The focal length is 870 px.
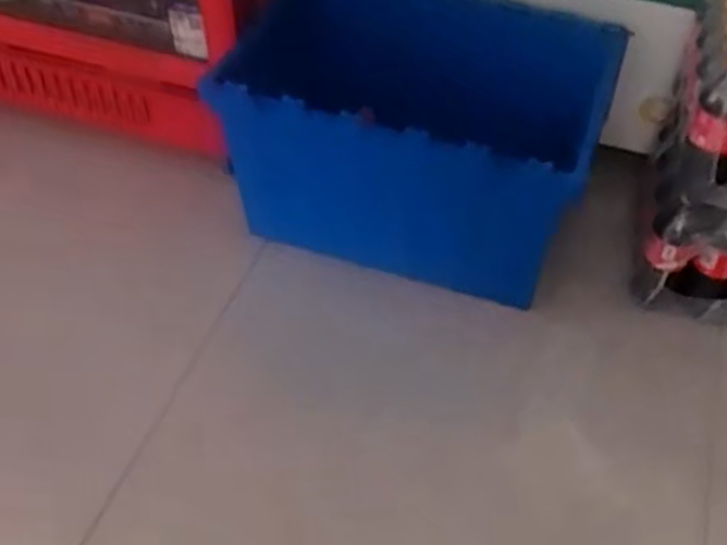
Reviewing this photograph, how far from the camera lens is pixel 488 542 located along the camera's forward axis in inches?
66.95

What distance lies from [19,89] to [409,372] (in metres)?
0.88

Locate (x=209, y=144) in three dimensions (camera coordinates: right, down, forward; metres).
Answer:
(-0.268, -0.226, 1.557)

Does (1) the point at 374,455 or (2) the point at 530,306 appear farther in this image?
(1) the point at 374,455

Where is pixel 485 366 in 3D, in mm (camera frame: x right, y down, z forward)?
(227, 173, 1601)

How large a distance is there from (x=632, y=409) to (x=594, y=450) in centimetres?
11.1

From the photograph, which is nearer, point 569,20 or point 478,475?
point 569,20

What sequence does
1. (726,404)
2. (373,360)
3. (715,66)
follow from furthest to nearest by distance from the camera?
(373,360) → (726,404) → (715,66)

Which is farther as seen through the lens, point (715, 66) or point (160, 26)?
point (160, 26)

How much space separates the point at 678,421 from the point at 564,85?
2.061ft

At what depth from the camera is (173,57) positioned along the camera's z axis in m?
1.47

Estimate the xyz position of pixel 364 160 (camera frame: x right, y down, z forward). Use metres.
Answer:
(0.002, -0.168, 1.300)

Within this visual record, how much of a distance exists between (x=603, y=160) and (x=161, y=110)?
0.85 meters

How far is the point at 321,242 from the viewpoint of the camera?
1.53 m

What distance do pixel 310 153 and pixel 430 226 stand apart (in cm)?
22.3

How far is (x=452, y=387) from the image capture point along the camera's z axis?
1.66 metres

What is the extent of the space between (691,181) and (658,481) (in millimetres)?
580

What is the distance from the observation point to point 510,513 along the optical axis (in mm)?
1676

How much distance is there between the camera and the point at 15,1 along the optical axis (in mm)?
1515

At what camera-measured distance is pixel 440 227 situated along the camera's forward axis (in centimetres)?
139.4

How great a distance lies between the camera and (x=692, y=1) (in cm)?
142.6

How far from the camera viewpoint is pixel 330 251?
1.54 metres

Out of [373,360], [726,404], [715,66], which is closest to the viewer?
[715,66]
